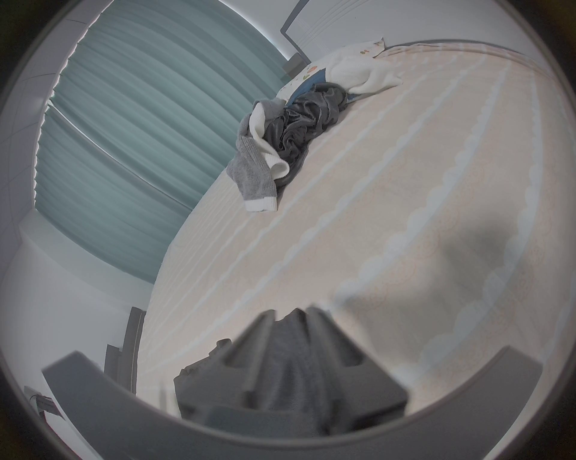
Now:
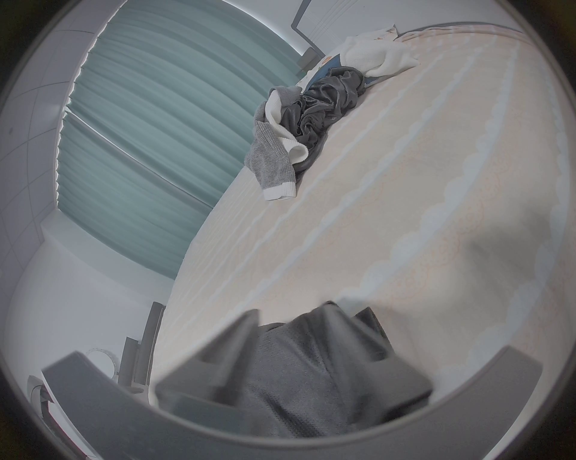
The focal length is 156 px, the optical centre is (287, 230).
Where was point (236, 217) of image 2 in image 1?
[218, 225]
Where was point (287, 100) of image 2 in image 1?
[271, 113]
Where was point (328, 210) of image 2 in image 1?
[306, 228]
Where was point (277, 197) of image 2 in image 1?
[258, 210]
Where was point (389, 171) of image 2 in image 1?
[362, 196]
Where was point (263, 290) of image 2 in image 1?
[248, 300]
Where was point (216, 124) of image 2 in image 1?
[198, 125]
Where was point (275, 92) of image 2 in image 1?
[260, 105]
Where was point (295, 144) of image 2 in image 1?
[277, 160]
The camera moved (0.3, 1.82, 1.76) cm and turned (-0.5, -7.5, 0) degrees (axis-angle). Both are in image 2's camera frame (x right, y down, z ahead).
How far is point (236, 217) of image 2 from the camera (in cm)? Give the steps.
Match in image 1: (218, 225)
Lens distortion: small
With the camera's turn undone = (218, 225) rotated by (0.5, 7.5, 0) degrees = (241, 224)
Parallax in y = 224 - 217 = 7 px, too small to triangulate
Depth by eye ~ 44.1 cm
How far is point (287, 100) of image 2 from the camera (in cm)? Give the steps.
Match in image 1: (271, 113)
Lens distortion: too large to triangulate
Depth by eye ~ 25.1 cm
